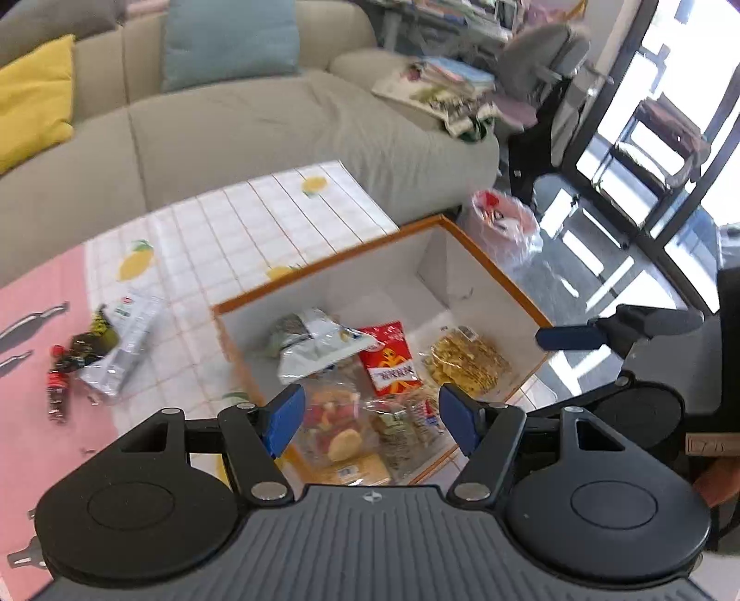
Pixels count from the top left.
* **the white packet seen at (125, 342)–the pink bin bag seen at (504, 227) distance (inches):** 39
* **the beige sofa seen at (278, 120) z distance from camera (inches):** 27
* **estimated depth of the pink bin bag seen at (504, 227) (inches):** 38
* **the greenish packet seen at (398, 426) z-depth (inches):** 12
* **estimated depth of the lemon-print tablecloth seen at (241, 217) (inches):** 20
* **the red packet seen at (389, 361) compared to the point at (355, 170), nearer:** red packet seen at (389, 361)
